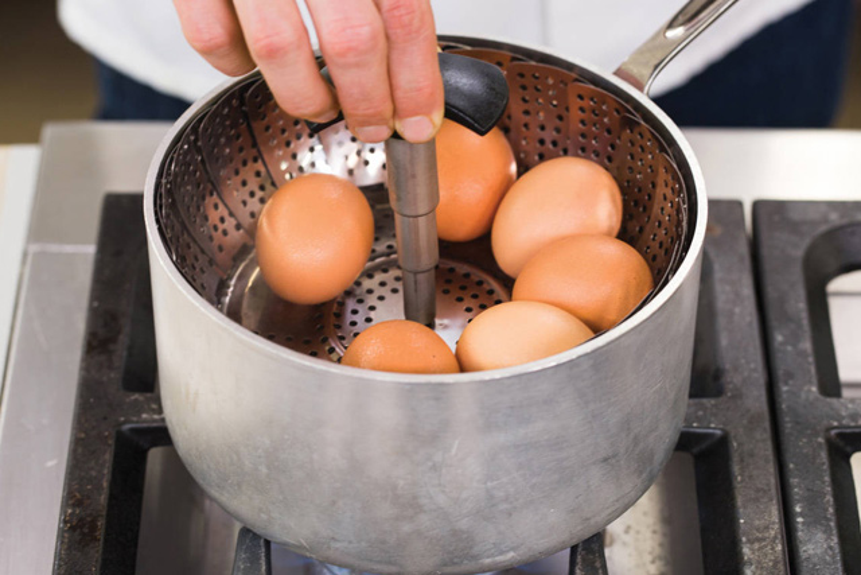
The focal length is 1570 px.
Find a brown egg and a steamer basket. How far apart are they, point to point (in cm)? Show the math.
Brown egg: at (518, 335), depth: about 57.5 cm
Steamer basket: at (467, 272), depth: about 68.9 cm
Gap in the image plane: about 2.9 cm
Depth gap = 68.9 - 57.5 = 11.4 cm
Distance = sqrt(gap in the image plane^2 + depth gap^2) = sqrt(2.9^2 + 11.4^2) = 11.8 cm
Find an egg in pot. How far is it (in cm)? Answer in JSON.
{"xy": [587, 279], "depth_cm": 60.6}
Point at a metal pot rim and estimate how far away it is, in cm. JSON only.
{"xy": [406, 376], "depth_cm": 51.2}
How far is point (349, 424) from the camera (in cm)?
52.7
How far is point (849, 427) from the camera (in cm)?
66.6
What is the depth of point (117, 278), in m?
0.73
